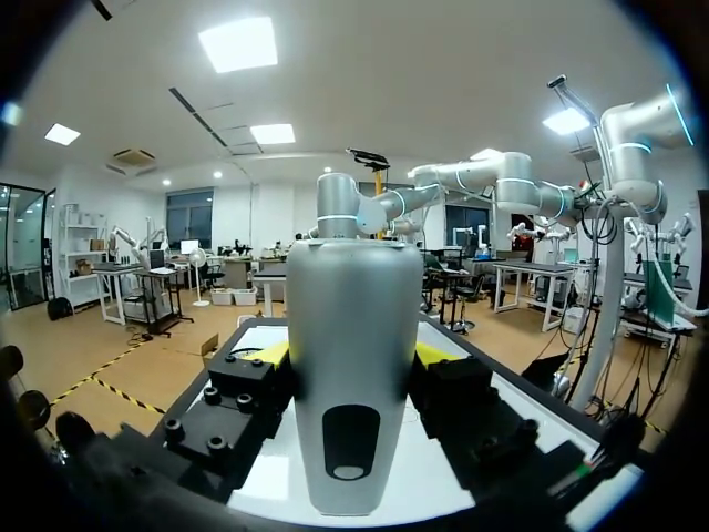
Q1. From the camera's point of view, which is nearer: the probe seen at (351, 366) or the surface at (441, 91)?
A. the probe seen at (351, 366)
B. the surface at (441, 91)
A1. A

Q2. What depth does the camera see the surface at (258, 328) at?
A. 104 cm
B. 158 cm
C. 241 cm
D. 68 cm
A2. D

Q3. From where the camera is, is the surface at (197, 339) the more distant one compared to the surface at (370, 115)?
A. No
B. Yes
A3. A

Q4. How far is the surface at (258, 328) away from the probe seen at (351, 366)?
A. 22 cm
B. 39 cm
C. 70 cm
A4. C

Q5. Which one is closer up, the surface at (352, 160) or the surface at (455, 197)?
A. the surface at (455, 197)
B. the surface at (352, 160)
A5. B

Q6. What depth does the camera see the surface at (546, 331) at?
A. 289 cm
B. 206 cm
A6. B

